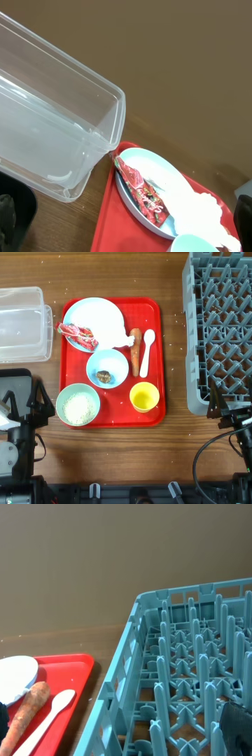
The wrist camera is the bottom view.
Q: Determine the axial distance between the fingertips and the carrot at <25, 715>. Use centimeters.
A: 18.8cm
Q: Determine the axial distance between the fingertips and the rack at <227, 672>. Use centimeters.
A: 22.2cm
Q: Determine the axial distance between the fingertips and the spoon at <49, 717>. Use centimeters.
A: 19.8cm
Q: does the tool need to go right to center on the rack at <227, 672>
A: yes
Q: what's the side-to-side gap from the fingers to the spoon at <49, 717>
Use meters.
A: 0.103m left
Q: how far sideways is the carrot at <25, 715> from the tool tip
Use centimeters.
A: 13.6cm left
